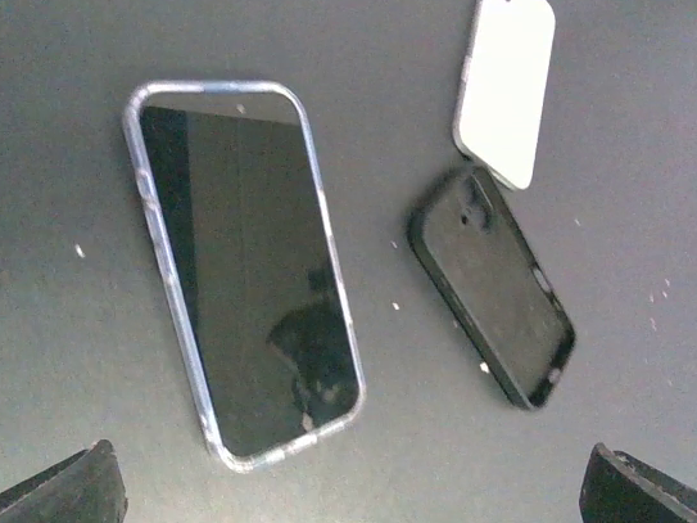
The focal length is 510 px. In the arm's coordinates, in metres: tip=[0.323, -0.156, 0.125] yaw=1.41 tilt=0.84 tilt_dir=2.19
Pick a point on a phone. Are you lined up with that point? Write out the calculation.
Phone: at (223, 157)
Where the gripper would land if lowered vertically: (159, 417)
Offset right in the picture ≈ 0.017 m
Offset up in the picture ≈ 0.101 m
Picture right, in the arm's axes = (cos(yaw), sin(yaw)) = (cos(1.41), sin(1.41)) = (0.160, 0.987)
Picture up, in the arm's axes = (-sin(yaw), cos(yaw)) = (-0.987, 0.160)
Move = offset right × picture right + offset up × picture up = 0.017 × (0.160, 0.987) + 0.101 × (-0.987, 0.160) = (-0.097, 0.033) m
Target = tip + move = (0.323, -0.156) + (-0.097, 0.033) = (0.226, -0.123) m
Distance to move = √((-0.097)² + 0.033²) = 0.102 m
Lined up (within 0.02 m)? 0.102 ≥ 0.02, so no
